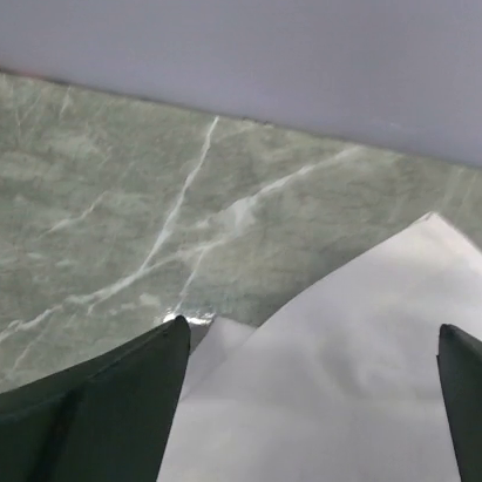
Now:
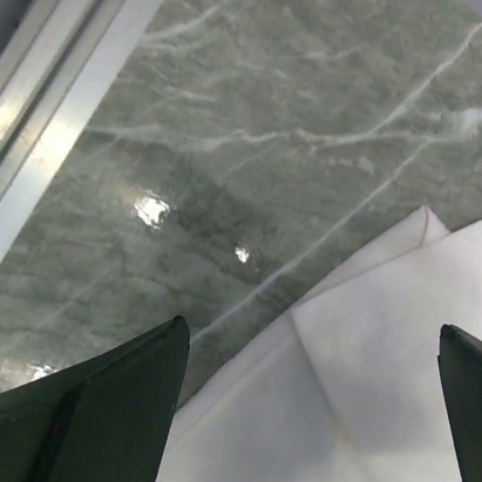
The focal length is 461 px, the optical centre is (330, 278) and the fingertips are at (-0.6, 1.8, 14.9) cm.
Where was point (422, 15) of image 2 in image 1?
[152, 141]
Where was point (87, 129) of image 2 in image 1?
out of view
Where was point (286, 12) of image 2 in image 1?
[20, 200]
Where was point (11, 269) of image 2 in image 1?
out of view
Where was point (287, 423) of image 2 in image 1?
out of view
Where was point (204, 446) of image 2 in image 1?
out of view
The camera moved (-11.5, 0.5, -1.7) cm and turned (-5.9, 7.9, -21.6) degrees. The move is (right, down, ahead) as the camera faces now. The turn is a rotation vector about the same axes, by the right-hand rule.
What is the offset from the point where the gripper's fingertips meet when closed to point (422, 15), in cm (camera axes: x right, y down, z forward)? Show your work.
Match in image 1: (152, 141)
Lens distortion: small
Corrected for the turn = (152, 141) rotated by (5.9, -7.9, 21.6) degrees = (147, 3)
Disparity in x = 147 - 422 = -275 px
Pixels from centre = 147 - 330 = -183 px
Depth = (focal length * move right - pixels from centre * move ahead) / disparity = (461 * (-11.5) - (-183) * (-1.7)) / (-275) = (-5301.5 - 311.1) / (-275) = -5612.6 / (-275) = 20.4 cm
Right of the camera ≈ 4.2 cm
Down from the camera ≈ -11.8 cm
Offset = (right, down, depth) - fingertips = (4.2, -11.8, 20.4) - (-0.6, 1.8, 14.9) = (4.8, -13.6, 5.5) cm
Between the fingers? no
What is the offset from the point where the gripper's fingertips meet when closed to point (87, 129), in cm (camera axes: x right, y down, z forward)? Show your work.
Match in image 1: out of view, so can't triangulate
Depth ≈ 17.2 cm
Right of the camera = (x - centre x) * depth / focal length = (87 - 330) * 17.2 / 461 = -9.1 cm
Down from the camera = (y - centre y) * depth / focal length = (129 - 278) * 17.2 / 461 = -5.6 cm
Offset = (right, down, depth) - fingertips = (-9.1, -5.6, 17.2) - (-0.6, 1.8, 14.9) = (-8.5, -7.4, 2.3) cm
Between the fingers? no
